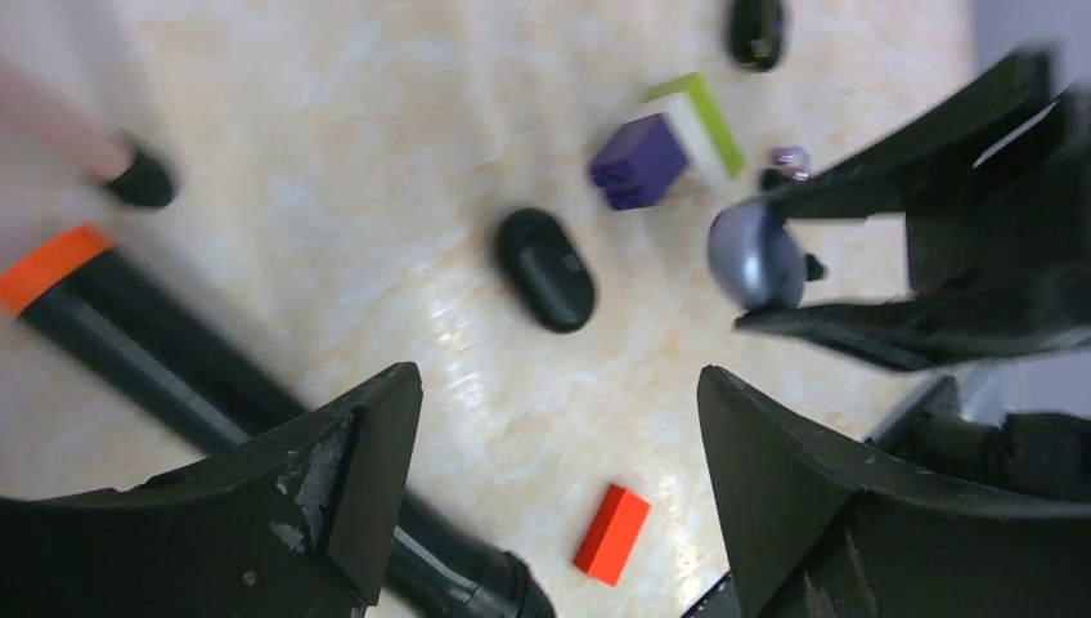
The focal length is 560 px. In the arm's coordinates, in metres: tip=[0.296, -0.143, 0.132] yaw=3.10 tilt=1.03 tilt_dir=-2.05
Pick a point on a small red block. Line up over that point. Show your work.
Small red block: pixel (604, 552)
Where the gripper would land: (401, 357)
Error right in the picture ≈ 0.114 m
Error up in the picture ≈ -0.110 m
Picture right, in the arm's axes = (cos(yaw), sin(yaw)) = (cos(3.10), sin(3.10)) = (-0.999, 0.042)
Picture up, in the arm's axes = (-sin(yaw), cos(yaw)) = (-0.042, -0.999)
Move = error right × picture right + error up × picture up = 0.114 × (-0.999, 0.042) + (-0.110) × (-0.042, -0.999) = (-0.109, 0.115) m
Goal = tip + move = (0.296, -0.143) + (-0.109, 0.115) = (0.187, -0.028) m
Length of the move = √((-0.109)² + 0.115²) = 0.158 m
Already lined up (within 0.02 m)? 0.158 ≥ 0.02, so no
